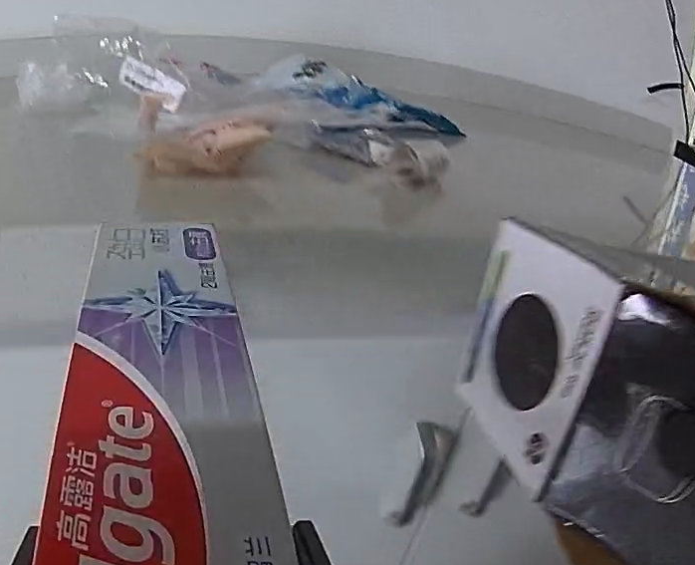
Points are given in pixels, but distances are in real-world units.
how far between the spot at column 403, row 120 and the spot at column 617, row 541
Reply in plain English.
The real-world distance between the spot at column 403, row 120 and the spot at column 617, row 541 is approximately 0.413 m.
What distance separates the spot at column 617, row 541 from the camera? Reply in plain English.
The spot at column 617, row 541 sits 0.170 m from the camera.
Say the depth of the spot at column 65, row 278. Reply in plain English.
As far as I can tell, the spot at column 65, row 278 is 0.259 m from the camera.
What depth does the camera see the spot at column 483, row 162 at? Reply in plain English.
The distance between the lens and the spot at column 483, row 162 is 0.491 m.
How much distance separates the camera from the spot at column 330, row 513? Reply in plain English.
The distance between the lens and the spot at column 330, row 513 is 0.435 m.
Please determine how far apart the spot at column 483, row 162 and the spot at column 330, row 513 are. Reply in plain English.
The real-world distance between the spot at column 483, row 162 and the spot at column 330, row 513 is approximately 0.302 m.
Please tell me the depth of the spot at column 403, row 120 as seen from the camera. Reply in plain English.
In camera coordinates, the spot at column 403, row 120 has a depth of 0.521 m.
